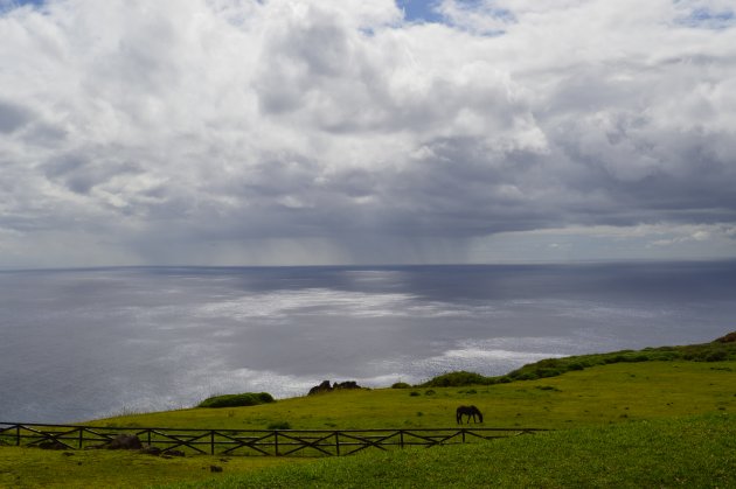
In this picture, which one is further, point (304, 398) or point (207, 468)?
point (304, 398)

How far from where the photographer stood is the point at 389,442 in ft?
124

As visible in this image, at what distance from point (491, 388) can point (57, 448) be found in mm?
48067

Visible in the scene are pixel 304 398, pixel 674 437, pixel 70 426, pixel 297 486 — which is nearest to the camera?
pixel 297 486

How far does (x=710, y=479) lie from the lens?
2431 cm

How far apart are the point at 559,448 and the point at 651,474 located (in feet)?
17.6

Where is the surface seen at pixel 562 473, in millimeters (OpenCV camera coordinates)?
(9632, 11339, 25859)

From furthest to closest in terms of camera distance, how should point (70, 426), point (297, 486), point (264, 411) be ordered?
point (264, 411)
point (70, 426)
point (297, 486)

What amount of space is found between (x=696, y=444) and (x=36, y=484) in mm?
35350

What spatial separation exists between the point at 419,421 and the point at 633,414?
19.2 metres

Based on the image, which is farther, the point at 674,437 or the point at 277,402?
the point at 277,402

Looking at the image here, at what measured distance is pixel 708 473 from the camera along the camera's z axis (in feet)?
81.9

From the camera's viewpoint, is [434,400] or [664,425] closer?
[664,425]

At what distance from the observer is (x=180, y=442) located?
36688 millimetres

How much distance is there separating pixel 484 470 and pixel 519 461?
8.31 ft

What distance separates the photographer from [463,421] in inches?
1951

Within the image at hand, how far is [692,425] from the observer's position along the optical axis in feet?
108

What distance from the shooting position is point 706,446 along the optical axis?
2822 centimetres

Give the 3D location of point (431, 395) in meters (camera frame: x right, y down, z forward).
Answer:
(7.81, 18.49, 64.06)

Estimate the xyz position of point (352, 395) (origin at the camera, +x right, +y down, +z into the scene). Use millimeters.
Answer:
(-2065, 19733, 68375)

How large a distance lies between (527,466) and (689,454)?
8569 mm

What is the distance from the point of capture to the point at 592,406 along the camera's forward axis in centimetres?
5206

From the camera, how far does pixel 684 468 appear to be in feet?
83.9
